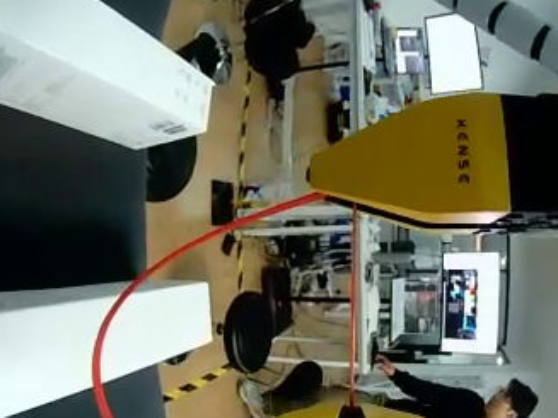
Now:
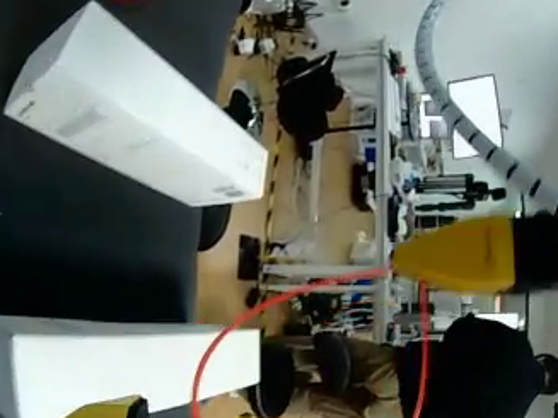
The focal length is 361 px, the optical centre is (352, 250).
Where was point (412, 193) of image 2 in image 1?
hidden
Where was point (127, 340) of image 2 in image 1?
[49, 309]
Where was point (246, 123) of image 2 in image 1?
[213, 66]
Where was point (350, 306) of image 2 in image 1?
[329, 247]
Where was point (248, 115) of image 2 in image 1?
[215, 57]
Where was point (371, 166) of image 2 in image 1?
[346, 104]
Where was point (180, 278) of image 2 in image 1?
[127, 231]
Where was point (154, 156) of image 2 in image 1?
[80, 96]
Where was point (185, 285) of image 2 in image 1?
[133, 238]
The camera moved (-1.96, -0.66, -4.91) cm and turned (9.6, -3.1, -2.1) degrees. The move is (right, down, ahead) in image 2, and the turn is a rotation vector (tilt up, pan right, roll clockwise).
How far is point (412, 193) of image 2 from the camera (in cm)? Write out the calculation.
Match in image 1: hidden, so can't triangulate
Depth ~ 210.0 cm
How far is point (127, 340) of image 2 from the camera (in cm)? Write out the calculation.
Match in image 1: (49, 309)
Lens distortion: too large to triangulate
Depth ~ 20.9 cm
